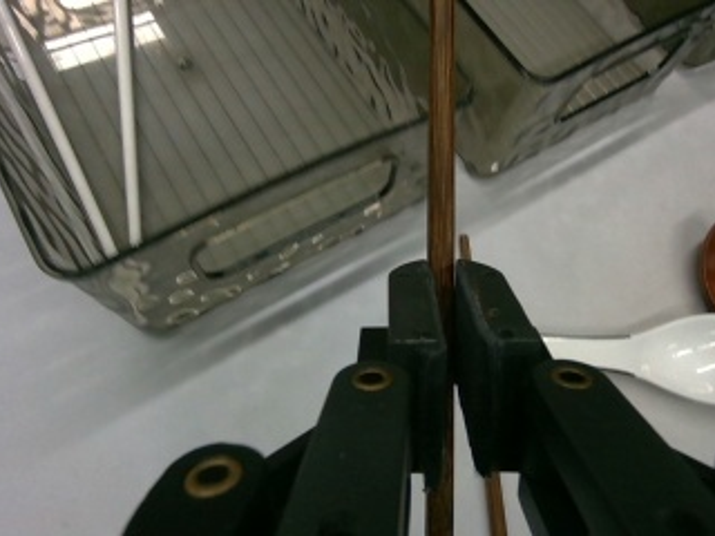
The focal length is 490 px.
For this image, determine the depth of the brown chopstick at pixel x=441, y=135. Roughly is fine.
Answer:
Roughly 9 cm
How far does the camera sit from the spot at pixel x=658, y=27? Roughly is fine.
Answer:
Roughly 20 cm
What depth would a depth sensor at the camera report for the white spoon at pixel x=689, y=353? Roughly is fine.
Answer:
Roughly 22 cm
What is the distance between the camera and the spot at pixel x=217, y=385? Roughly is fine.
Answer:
Roughly 21 cm
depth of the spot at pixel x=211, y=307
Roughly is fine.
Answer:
Roughly 21 cm
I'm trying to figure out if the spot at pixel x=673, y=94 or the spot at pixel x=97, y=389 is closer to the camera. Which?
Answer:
The spot at pixel x=97, y=389
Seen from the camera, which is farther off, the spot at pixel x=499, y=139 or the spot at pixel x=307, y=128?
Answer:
The spot at pixel x=307, y=128
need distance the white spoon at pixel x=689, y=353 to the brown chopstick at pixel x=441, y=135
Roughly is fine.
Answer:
Roughly 20 cm
